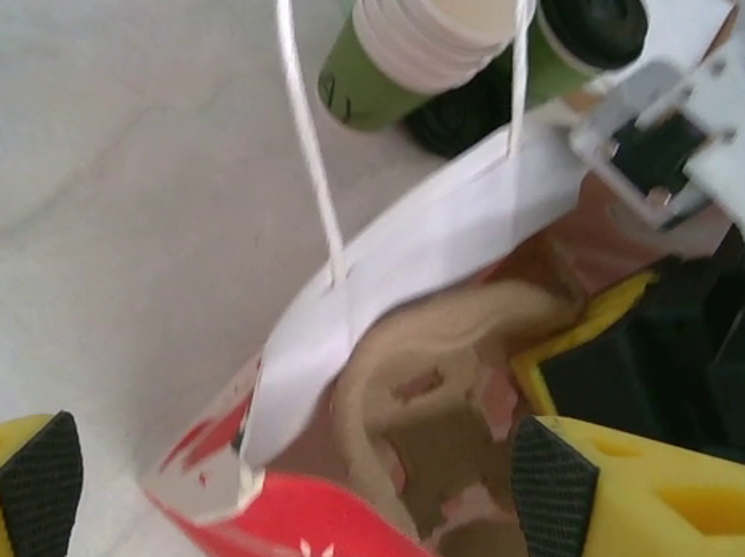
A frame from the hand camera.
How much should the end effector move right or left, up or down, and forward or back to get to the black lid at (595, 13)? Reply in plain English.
The move is 21.0cm to the right, 0.6cm up and 38.1cm forward.

